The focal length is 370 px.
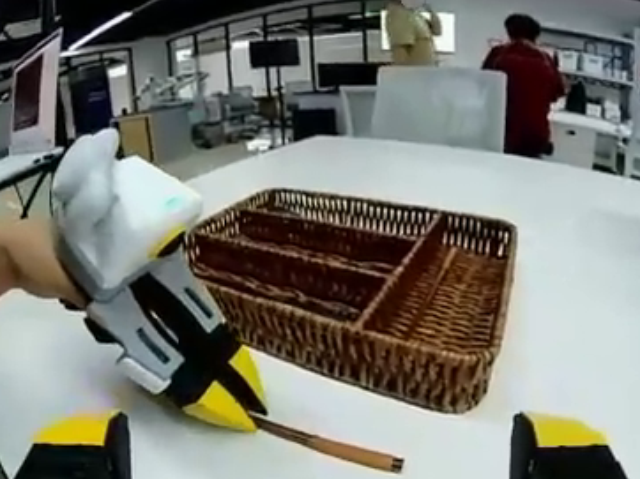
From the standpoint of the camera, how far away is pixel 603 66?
3.132 metres

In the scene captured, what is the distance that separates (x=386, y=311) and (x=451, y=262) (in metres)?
0.151

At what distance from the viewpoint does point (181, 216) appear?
18.6 cm

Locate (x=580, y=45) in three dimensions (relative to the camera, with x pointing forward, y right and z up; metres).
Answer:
(3.305, 3.174, 2.432)

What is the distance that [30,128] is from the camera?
1.996ft

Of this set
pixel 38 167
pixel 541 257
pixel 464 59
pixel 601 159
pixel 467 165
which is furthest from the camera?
pixel 464 59

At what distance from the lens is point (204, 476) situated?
0.626 ft

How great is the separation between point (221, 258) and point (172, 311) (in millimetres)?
195

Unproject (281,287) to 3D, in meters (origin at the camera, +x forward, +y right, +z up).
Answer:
(0.385, -0.039, -0.049)

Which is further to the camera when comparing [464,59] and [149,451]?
[464,59]

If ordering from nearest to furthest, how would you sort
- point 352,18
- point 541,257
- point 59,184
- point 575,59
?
point 59,184 → point 541,257 → point 575,59 → point 352,18

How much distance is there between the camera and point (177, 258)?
9.13 inches

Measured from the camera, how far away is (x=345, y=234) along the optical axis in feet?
1.412

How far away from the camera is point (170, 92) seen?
5086 millimetres

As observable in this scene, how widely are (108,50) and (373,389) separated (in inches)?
259.82

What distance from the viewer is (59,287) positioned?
18.3 centimetres

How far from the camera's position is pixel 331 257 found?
441 millimetres

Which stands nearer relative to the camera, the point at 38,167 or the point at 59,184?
the point at 59,184

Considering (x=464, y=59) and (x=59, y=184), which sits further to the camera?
(x=464, y=59)

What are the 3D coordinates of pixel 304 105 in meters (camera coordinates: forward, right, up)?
(4.088, -0.164, 1.533)

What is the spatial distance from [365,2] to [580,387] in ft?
18.197

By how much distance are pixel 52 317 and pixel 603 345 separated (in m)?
0.597

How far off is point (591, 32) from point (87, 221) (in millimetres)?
5265
